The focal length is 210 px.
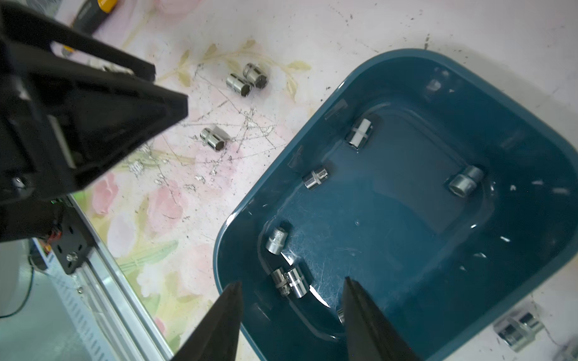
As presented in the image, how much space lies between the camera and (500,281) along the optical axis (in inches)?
5.36

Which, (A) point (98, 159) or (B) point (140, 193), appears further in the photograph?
(B) point (140, 193)

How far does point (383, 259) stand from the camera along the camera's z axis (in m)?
0.206

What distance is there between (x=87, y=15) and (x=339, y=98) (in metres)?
0.440

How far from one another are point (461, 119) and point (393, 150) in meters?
0.055

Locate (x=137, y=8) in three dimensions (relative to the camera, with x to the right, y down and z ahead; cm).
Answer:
(-23.9, -25.2, 32.5)

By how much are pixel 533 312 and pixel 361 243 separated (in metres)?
0.138

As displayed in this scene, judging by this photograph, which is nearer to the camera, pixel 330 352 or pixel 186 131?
pixel 330 352

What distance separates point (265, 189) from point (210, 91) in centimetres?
16.9

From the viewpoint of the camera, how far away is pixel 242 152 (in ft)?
0.856

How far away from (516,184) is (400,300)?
0.126 meters

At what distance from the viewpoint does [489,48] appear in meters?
0.183

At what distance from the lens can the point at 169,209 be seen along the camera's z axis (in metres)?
0.296

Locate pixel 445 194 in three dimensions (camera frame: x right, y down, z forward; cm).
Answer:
(14.1, 1.1, 19.0)

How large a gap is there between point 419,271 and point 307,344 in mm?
124

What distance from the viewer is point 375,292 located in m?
0.207

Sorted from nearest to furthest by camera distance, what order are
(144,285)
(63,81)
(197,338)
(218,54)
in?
(197,338), (63,81), (218,54), (144,285)

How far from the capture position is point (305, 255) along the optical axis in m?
0.231

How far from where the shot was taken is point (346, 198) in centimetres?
21.8

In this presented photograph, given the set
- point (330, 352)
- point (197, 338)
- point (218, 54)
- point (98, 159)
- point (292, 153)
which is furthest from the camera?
point (218, 54)

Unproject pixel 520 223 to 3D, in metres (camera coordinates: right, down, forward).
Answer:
(0.165, 0.028, 0.151)

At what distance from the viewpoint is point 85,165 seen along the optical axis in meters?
0.117

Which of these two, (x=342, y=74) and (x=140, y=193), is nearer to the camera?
(x=342, y=74)
